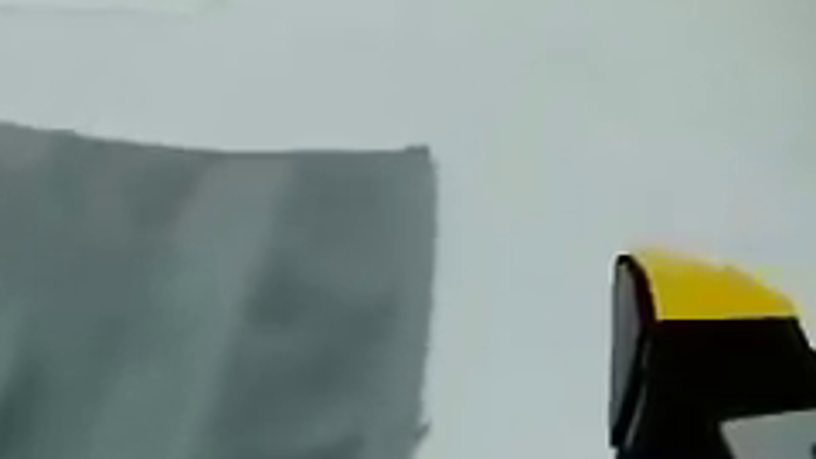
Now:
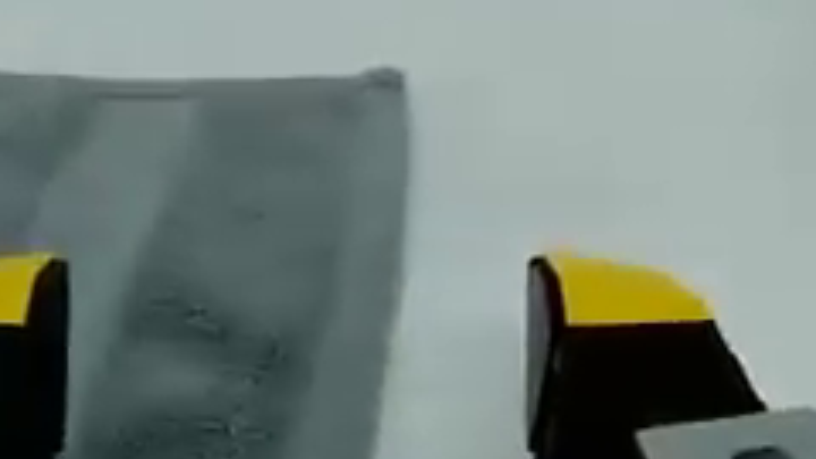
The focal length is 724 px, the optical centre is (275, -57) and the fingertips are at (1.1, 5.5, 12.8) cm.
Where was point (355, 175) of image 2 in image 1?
[397, 220]
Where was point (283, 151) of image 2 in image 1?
[342, 204]
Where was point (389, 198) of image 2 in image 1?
[422, 236]
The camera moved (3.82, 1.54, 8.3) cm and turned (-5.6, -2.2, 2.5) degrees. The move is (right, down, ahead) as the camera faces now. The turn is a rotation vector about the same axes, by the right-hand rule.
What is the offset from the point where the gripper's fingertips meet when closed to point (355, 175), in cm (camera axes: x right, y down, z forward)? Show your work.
Match in image 1: (397, 220)
Lens distortion: too large to triangulate
Depth ≈ 17.3 cm
Right of the camera ≈ 2.0 cm
Down from the camera ≈ 5.8 cm
From the fingertips = (right, down, depth) - fingertips = (2.0, 5.8, 17.3) - (1.1, 5.5, 12.8) = (0.9, 0.3, 4.5) cm
Between the fingers? no
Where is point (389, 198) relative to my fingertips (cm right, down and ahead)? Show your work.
Match in image 1: (422, 236)
Lens distortion: too large to triangulate
Depth ≈ 16.4 cm
Right of the camera ≈ 2.7 cm
Down from the camera ≈ 6.1 cm
From the fingertips = (right, down, depth) - fingertips = (2.7, 6.1, 16.4) - (1.1, 5.5, 12.8) = (1.6, 0.6, 3.6) cm
Between the fingers? no
